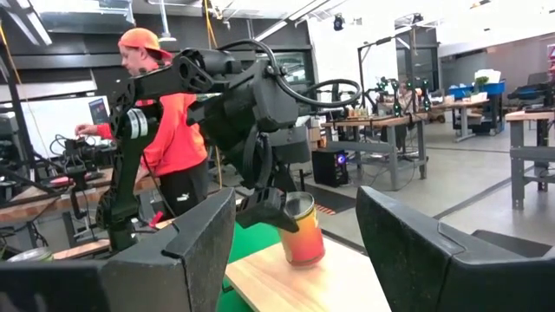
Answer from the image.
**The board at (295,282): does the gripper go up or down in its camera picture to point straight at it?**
Down

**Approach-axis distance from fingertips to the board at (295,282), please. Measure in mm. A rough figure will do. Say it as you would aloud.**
Two hundred twenty-six millimetres

